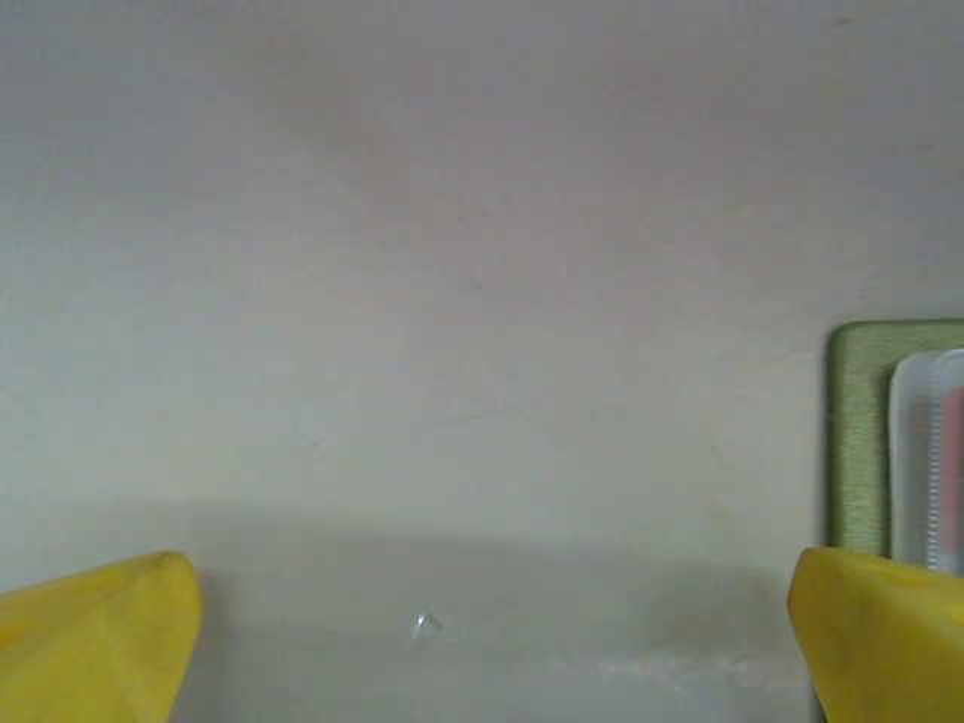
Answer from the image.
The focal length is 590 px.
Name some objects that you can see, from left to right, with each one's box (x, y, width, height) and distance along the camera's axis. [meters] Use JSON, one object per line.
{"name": "green tray", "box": [827, 319, 137, 235], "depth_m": 0.105}
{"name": "clear plastic container", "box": [889, 349, 75, 225], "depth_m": 0.105}

